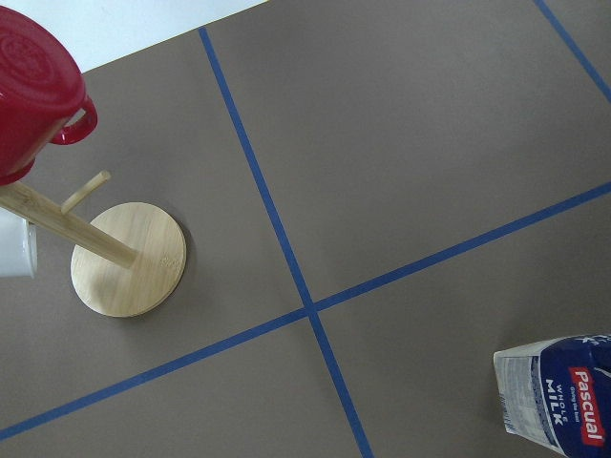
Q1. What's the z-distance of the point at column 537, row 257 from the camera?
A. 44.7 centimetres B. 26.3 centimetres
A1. A

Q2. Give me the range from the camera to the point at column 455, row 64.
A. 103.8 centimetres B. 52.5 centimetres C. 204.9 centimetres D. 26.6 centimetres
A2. B

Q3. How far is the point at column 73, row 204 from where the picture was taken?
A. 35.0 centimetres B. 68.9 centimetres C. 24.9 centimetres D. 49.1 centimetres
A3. A

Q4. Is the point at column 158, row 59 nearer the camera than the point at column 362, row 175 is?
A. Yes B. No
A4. B

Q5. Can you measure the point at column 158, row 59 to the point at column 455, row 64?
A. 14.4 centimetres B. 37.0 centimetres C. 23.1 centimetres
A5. B

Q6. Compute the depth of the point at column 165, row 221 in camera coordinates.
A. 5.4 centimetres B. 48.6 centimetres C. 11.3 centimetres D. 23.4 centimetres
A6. B

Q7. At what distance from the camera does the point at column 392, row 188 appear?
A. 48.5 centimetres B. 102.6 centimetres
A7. A

